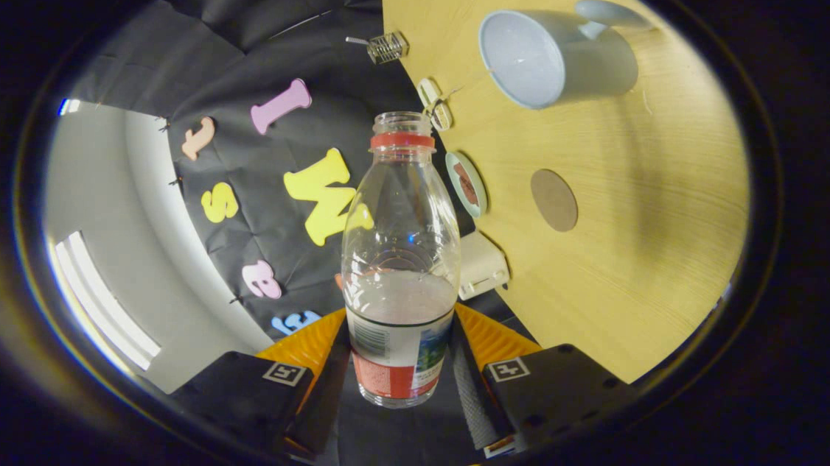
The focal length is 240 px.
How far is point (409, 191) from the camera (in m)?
0.101
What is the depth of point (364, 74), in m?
0.780
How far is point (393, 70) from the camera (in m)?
0.768
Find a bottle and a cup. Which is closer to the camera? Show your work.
Bottle: pixel (401, 233), depth ≈ 9.8 cm
Cup: pixel (545, 78), depth ≈ 13.7 cm
Compare the depths: 9.8 < 13.7
Answer: bottle
